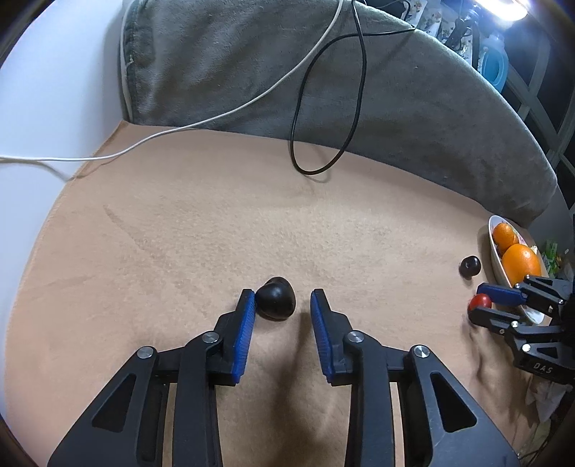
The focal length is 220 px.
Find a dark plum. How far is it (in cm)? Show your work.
Location: (276, 298)
Opposite edges: (255, 299), (295, 299)
Apparent span = 295 - 255 = 40 px
Actual span ≈ 2.2 cm
Depth = focal length * actual span / apparent span = 220 * 2.2 / 40 = 12.1 cm
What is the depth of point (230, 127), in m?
0.23
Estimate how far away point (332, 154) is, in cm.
23.9
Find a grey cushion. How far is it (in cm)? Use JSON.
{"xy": [407, 102], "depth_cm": 18.8}
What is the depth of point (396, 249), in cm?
17.1
